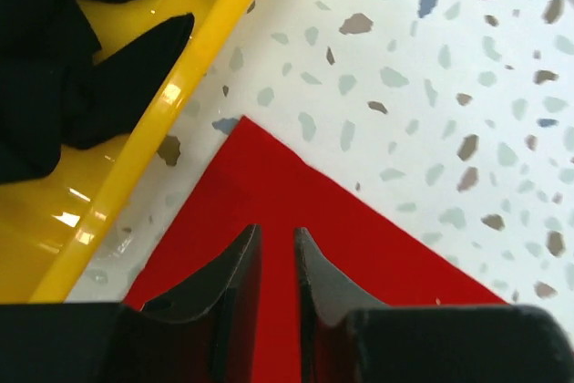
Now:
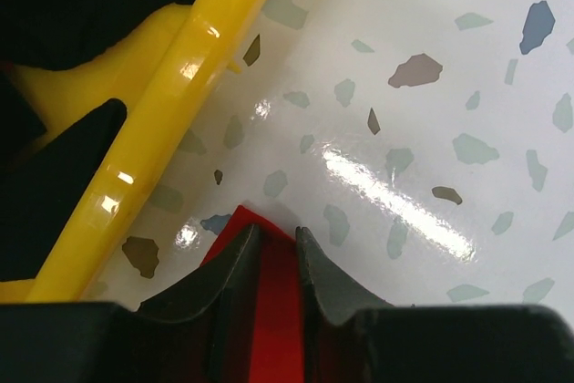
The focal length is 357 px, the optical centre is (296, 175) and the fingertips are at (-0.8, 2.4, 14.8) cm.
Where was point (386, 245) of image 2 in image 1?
[340, 141]
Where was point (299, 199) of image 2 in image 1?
[282, 108]
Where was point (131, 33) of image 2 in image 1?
out of view
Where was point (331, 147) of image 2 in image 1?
[303, 73]
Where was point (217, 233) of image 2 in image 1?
[225, 133]
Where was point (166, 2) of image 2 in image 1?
out of view
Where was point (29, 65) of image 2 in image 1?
out of view
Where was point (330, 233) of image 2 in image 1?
[303, 132]
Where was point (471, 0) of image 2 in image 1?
out of view
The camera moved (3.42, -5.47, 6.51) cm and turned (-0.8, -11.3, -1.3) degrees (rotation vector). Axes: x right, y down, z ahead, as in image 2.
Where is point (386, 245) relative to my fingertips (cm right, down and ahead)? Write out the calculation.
Same point in image 1: (340, 141)
Lens distortion: small
With the camera's turn undone = (340, 141) rotated by (0.8, 11.3, 1.3) degrees = (415, 136)
Parallax in y = 136 - 245 = -109 px
Pixels from centre = 136 - 175 = -39 px
Depth = (focal length × move down - pixels from centre × move ahead) / parallax = (357 × (-5.47) - (-39) × 6.51) / (-109) = (-1952.79 - (-253.89)) / (-109) = -1698.9 / (-109) = 15.6 cm
Right of the camera = (x - centre x) × depth / focal length = (386 - 296) × 15.6 / 357 = 3.9 cm
Down from the camera = (y - centre y) × depth / focal length = (245 - 175) × 15.6 / 357 = 3.1 cm
From the fingertips = (right, down, depth) - fingertips = (3.9, 3.1, 15.6) - (-0.8, 2.4, 14.8) = (4.7, 0.7, 0.8) cm
Between the fingers? maybe
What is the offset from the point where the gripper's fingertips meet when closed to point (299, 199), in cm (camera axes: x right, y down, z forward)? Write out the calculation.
Same point in image 1: (282, 108)
Lens distortion: small
With the camera's turn undone = (282, 108) rotated by (0.8, 11.3, 1.3) degrees = (355, 102)
Parallax in y = 102 - 199 = -97 px
Pixels from centre = 102 - 175 = -73 px
Depth = (focal length × move down - pixels from centre × move ahead) / parallax = (357 × (-5.47) - (-73) × 6.51) / (-97) = (-1952.79 - (-475.23)) / (-97) = -1477.56 / (-97) = 15.2 cm
Right of the camera = (x - centre x) × depth / focal length = (299 - 296) × 15.2 / 357 = 0.1 cm
Down from the camera = (y - centre y) × depth / focal length = (199 - 175) × 15.2 / 357 = 1.0 cm
From the fingertips = (right, down, depth) - fingertips = (0.1, 1.0, 15.2) - (-0.8, 2.4, 14.8) = (0.9, -1.4, 0.4) cm
Between the fingers? maybe
